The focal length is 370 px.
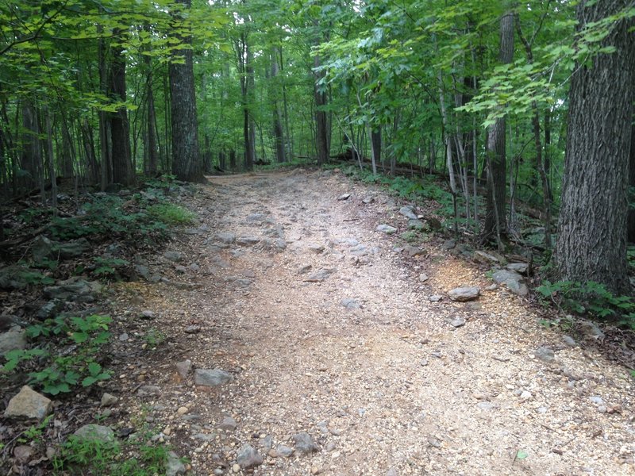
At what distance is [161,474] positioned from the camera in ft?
7.30

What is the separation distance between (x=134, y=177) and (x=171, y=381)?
7.49 m

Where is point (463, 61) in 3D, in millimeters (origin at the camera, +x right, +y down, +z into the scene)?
(2383, -2873, 6043)

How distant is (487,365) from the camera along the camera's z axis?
12.0ft

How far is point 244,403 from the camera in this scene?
2975 millimetres

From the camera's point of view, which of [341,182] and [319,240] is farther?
[341,182]

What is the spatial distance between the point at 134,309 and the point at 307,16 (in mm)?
10196

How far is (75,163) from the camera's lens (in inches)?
294

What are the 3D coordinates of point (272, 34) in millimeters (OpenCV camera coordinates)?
(-1544, -7010, 12789)

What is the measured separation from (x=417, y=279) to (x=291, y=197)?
5.09 metres

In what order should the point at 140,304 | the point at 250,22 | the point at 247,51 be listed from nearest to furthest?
1. the point at 140,304
2. the point at 250,22
3. the point at 247,51

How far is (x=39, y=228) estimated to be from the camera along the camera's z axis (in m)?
5.62

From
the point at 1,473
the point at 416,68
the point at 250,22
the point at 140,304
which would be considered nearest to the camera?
the point at 1,473

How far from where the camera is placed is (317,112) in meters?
12.6

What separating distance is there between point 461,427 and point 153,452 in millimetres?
2233

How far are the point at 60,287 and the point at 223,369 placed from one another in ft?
6.78

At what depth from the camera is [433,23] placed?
510 cm

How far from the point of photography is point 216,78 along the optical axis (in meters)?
23.2

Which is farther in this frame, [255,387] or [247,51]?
[247,51]

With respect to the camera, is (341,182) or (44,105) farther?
(341,182)

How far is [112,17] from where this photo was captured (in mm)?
3615

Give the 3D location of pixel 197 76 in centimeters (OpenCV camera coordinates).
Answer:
(-502, -674, 1551)

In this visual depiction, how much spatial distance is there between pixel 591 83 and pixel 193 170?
863cm
